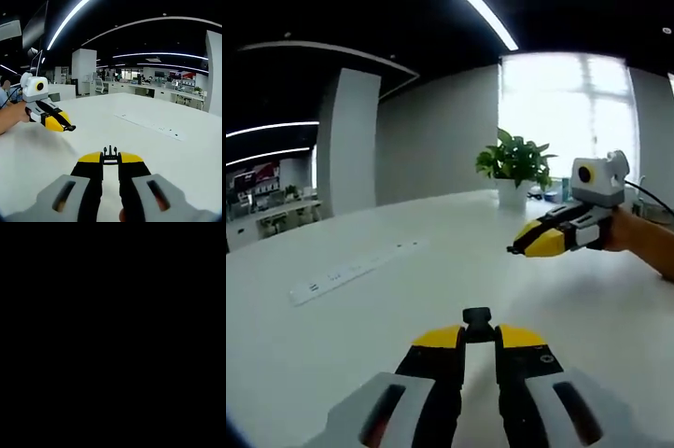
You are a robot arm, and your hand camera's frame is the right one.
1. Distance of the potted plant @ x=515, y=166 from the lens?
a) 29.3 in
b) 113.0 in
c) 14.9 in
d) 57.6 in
a) 29.3 in
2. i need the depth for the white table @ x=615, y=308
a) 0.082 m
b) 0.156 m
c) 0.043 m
b) 0.156 m
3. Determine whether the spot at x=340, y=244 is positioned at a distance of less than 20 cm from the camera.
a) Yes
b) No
b) No
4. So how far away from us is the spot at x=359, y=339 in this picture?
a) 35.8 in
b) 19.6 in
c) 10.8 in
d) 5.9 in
d) 5.9 in
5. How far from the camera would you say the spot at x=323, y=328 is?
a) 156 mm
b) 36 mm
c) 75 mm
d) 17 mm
a) 156 mm
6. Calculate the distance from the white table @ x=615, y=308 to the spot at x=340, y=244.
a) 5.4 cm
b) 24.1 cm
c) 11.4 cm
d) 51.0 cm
d) 51.0 cm
